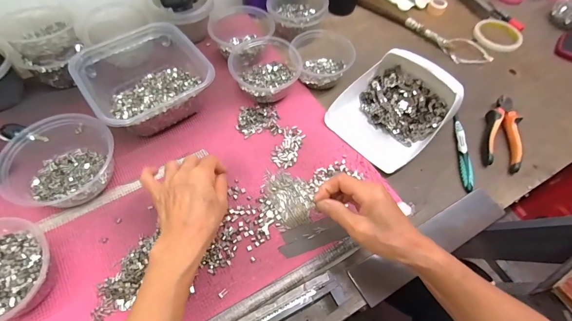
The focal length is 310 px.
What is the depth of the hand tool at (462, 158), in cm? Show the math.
Opposite edges: (456, 114), (469, 192)
Real span across the line of sight ≈ 12.7 cm
Span in pixels = √((469 - 456)² + (192 - 114)²) = 79 px
Depth = focal length · real span / span in pixels = 310 · 12.7 / 79 = 49.8 cm
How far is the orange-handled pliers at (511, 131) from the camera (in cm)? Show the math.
Opposite edges: (512, 100), (508, 172)
Real span across the line of sight ≈ 12.1 cm
Span in pixels = √((512 - 508)² + (172 - 100)²) = 72 px
Depth = focal length · real span / span in pixels = 310 · 12.1 / 72 = 52.1 cm
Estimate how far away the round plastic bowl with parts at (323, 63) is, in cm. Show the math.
Opposite edges: (292, 45), (353, 45)
Real span across the line of sight ≈ 11.0 cm
Span in pixels = 353 - 292 = 61 px
Depth = focal length · real span / span in pixels = 310 · 11.0 / 61 = 55.9 cm
